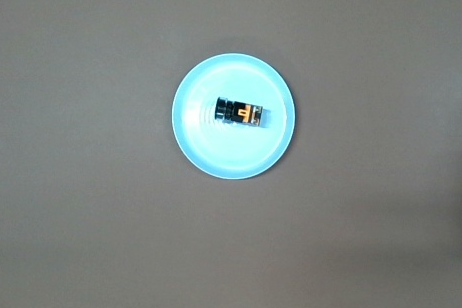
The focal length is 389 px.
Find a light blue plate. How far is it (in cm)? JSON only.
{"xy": [206, 150], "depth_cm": 59.8}
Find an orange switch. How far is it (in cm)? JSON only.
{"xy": [240, 113], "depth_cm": 55.5}
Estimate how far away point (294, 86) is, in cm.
58.5
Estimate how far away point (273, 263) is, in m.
0.623
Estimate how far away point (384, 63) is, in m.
0.574
